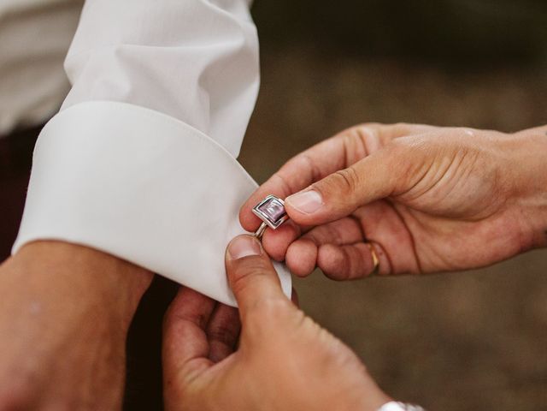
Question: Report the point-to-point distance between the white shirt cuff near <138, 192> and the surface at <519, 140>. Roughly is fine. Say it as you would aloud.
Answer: Twenty-three centimetres

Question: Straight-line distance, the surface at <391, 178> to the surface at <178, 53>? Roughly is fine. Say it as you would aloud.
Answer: Twelve centimetres

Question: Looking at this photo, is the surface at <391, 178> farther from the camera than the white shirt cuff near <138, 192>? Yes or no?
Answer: Yes

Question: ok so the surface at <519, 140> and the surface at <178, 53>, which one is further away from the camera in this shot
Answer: The surface at <519, 140>

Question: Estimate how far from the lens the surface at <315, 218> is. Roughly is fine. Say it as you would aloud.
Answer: Forty-two centimetres

